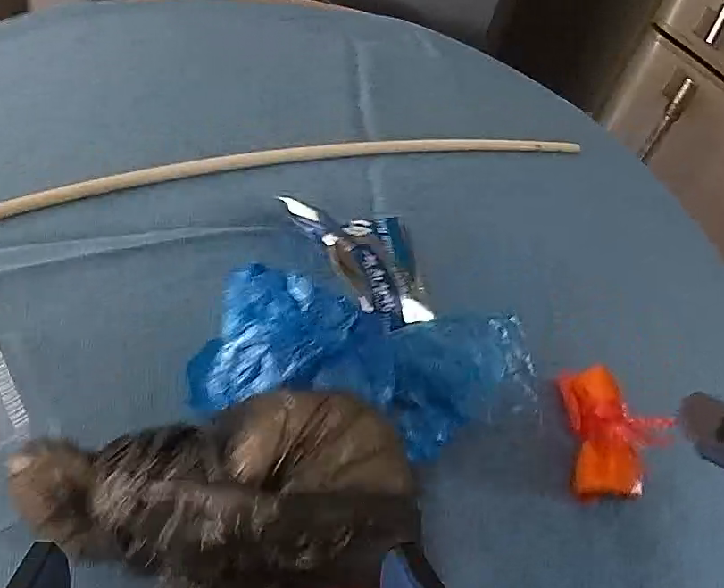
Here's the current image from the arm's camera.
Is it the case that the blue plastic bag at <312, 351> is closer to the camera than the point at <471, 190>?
yes
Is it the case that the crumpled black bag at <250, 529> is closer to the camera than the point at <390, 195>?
yes
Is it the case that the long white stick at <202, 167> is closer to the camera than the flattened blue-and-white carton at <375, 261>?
no
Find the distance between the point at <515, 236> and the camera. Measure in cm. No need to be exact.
36 cm
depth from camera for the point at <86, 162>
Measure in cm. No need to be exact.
29 cm
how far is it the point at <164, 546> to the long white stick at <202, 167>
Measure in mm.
233 mm
